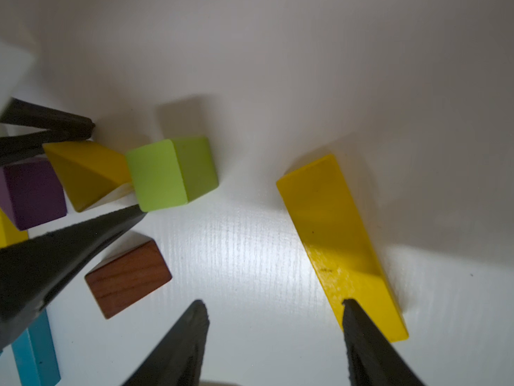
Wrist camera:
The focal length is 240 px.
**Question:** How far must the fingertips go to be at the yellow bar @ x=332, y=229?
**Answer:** 4.4 centimetres

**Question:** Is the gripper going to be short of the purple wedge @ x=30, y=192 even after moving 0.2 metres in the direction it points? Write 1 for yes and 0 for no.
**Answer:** 0

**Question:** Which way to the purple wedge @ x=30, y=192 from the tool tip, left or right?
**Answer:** left

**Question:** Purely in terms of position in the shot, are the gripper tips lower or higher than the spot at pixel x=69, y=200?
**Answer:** lower

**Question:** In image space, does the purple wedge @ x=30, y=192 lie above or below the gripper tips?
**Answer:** above

